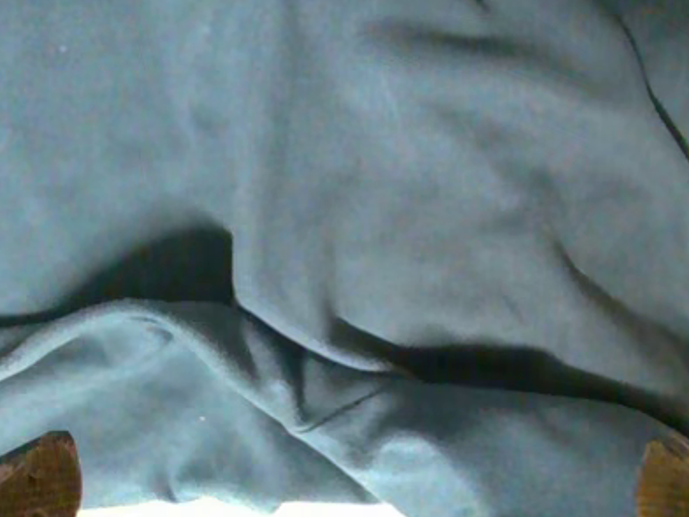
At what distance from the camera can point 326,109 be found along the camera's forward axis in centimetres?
25.9

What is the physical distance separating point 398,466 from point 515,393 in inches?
2.40

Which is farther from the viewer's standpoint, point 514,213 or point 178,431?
point 178,431

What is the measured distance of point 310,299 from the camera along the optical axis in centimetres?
26.1

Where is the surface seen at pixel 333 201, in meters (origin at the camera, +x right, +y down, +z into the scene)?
(-0.005, -0.027, 0.267)

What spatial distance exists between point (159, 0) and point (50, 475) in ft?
0.745

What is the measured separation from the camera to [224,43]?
0.843ft

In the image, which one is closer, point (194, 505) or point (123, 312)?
point (123, 312)

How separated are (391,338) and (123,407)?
141 millimetres

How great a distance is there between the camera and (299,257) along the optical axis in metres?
0.265

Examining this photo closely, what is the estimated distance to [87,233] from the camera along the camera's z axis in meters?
0.281

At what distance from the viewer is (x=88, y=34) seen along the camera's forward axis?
0.262 m

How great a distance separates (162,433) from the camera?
11.33 inches

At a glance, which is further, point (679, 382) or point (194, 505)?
point (194, 505)

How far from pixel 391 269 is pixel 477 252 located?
0.041 meters

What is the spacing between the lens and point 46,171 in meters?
0.276

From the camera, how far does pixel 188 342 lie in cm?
25.2

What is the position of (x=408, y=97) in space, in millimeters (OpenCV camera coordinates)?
(29, -72, 255)

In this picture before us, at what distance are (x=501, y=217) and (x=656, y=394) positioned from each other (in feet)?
0.347

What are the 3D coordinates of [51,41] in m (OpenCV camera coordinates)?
(-0.133, -0.099, 0.264)

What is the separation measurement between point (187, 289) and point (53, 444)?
0.196 meters
